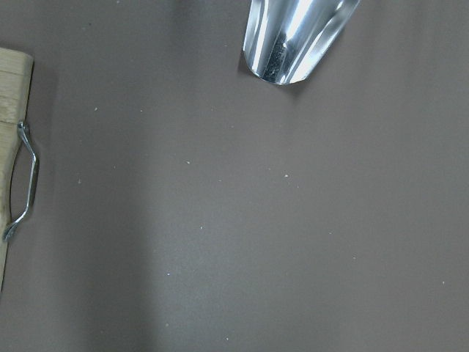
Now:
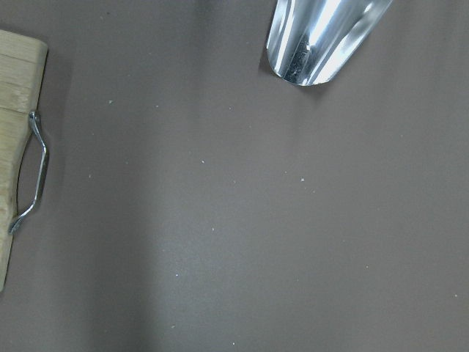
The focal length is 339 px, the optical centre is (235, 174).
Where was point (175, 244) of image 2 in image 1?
[165, 244]
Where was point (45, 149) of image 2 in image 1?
[34, 158]
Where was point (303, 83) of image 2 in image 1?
[280, 82]
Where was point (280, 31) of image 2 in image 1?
[255, 32]
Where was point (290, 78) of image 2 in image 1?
[268, 78]
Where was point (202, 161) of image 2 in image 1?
[188, 162]
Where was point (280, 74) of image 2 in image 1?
[258, 74]
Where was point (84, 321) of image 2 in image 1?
[81, 323]
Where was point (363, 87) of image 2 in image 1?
[341, 83]
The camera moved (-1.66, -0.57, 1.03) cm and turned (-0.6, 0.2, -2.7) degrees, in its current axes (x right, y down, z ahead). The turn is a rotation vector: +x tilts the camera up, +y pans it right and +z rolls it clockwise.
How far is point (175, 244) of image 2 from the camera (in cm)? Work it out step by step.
In image 1: (165, 244)
Lens distortion: small
Corrected for the turn = (165, 244) rotated by (0.6, -0.2, 2.7) degrees = (161, 237)
Parallax in x = 161 - 175 = -14 px
Pixels from centre = 161 - 235 = -74 px
Depth = (focal length * move right - pixels from centre * move ahead) / parallax = (339 * (-1.66) - (-74) * 1.03) / (-14) = (-562.74 - (-76.22)) / (-14) = -486.52 / (-14) = 34.8 cm
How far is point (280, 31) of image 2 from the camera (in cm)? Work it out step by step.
In image 1: (255, 32)
Lens distortion: small
Corrected for the turn = (255, 32) rotated by (0.6, -0.2, 2.7) degrees = (261, 29)
Parallax in x = 261 - 280 = -19 px
Pixels from centre = 261 - 235 = 26 px
Depth = (focal length * move right - pixels from centre * move ahead) / parallax = (339 * (-1.66) - 26 * 1.03) / (-19) = (-562.74 - 26.78) / (-19) = -589.52 / (-19) = 31.0 cm
